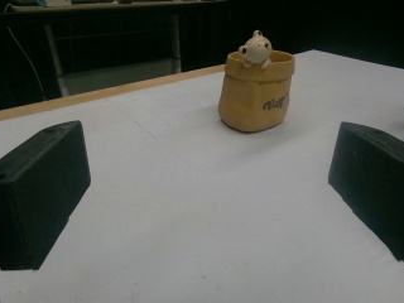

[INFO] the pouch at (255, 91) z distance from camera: 29.0 cm
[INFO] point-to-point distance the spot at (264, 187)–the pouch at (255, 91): 10.9 cm
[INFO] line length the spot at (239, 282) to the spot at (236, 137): 17.6 cm
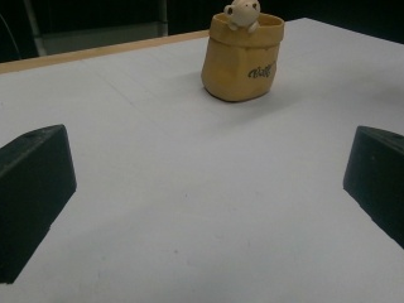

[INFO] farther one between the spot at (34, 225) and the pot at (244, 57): the pot at (244, 57)
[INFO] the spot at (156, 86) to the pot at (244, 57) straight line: 11.1 cm
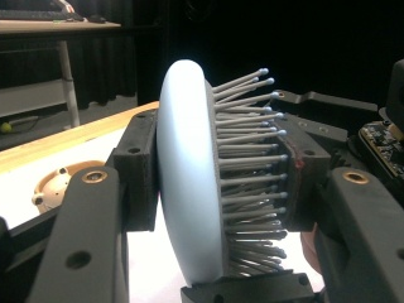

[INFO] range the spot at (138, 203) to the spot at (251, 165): 4.0 cm
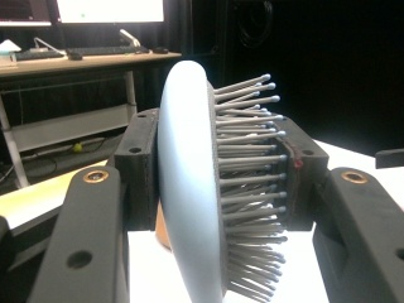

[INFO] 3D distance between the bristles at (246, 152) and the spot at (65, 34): 176.6 cm
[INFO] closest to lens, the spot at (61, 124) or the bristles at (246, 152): the bristles at (246, 152)
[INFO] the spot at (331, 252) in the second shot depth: 16.0 cm
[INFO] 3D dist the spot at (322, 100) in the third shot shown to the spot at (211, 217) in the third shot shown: 10.2 cm
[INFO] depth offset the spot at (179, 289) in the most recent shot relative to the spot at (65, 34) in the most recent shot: -125.9 cm
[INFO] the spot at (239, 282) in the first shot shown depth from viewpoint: 15.9 cm
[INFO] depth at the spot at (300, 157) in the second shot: 23.1 cm
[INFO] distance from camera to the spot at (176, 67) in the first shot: 187.1 cm
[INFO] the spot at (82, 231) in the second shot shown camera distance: 16.0 cm
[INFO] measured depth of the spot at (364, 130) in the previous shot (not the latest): 13.6 cm
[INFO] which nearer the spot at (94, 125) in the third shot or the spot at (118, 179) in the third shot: the spot at (118, 179) in the third shot
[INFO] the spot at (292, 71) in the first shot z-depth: 30.5 cm
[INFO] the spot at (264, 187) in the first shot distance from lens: 23.4 cm
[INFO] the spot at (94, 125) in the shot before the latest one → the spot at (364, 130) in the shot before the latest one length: 51.2 cm
